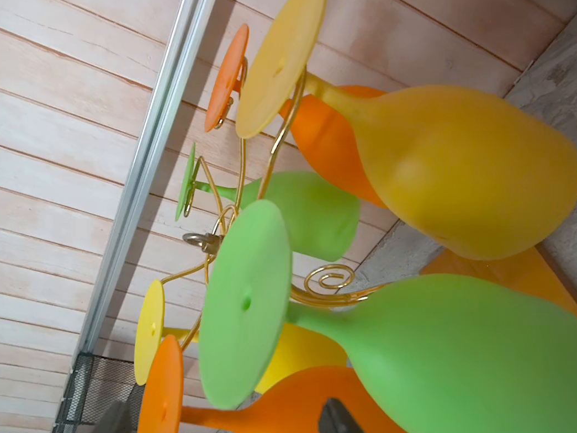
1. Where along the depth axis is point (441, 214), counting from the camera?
roughly 22.2 cm
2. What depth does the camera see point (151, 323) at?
roughly 28.5 cm
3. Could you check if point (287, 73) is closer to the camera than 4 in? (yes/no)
no
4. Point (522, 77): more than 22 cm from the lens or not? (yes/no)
yes
